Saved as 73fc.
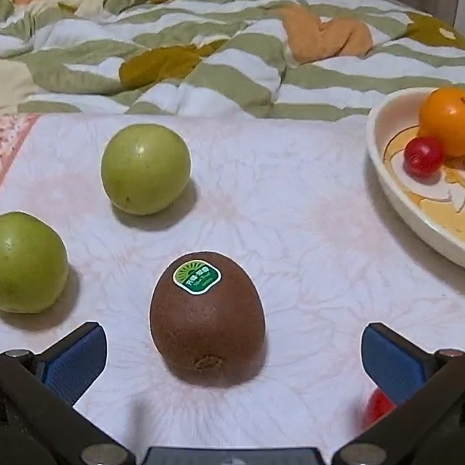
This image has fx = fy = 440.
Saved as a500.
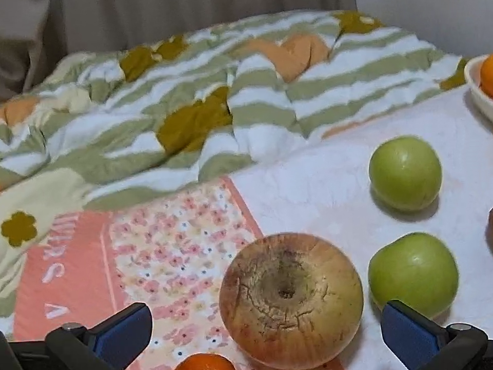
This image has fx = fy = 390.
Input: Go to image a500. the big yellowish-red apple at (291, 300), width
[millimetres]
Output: around 71 mm
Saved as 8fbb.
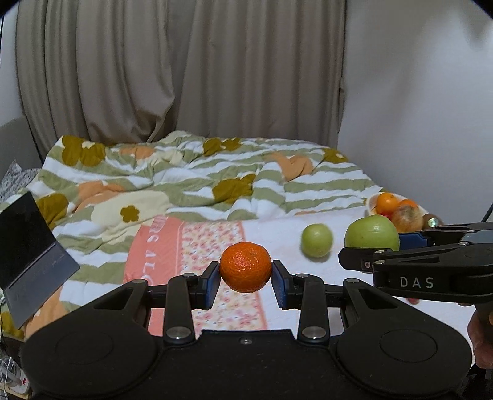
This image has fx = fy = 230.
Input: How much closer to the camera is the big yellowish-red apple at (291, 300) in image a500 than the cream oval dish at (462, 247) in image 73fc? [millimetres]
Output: 47 mm
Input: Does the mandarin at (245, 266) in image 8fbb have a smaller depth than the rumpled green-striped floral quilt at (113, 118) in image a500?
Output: yes
